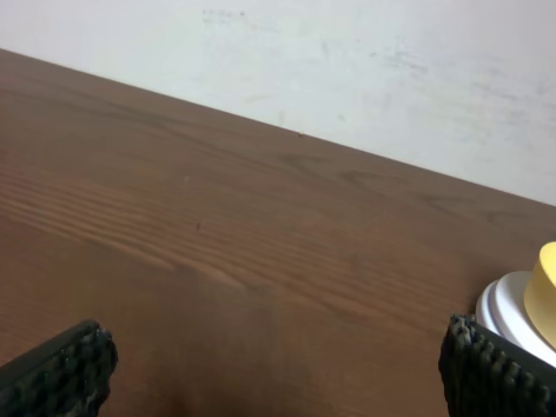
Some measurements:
Find the distance between the white wall at [374, 67] and the camera. -> 54 cm
Compute the depth of point [335, 161] in camera coordinates. -> 55 cm
Give me the difference in range between point [202, 65] and point [437, 276], the first being farther. -> 18 cm
